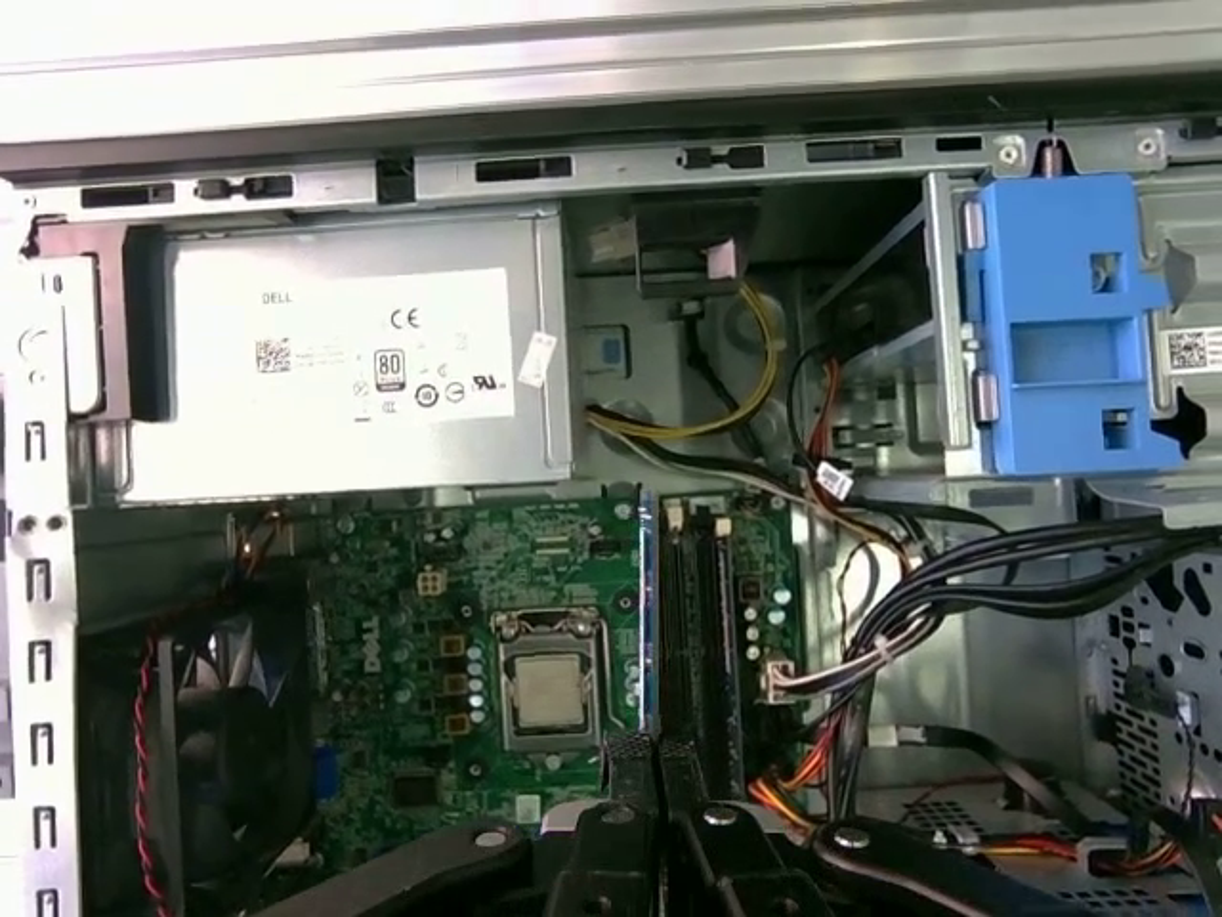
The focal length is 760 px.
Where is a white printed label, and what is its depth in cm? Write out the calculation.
Position in the image: (413, 348)
Endpoints: (248, 358), (511, 342)
Size in pixels = √((511 − 248)² + (358 − 342)²) = 263 px
Real size ≈ 7.7 cm
Distance from the camera = focal length × real size ÷ size in pixels = 760 × 7.7 ÷ 263 = 22.3 cm
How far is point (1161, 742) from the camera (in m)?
0.325
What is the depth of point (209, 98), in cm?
20.0
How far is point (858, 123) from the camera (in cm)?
20.8
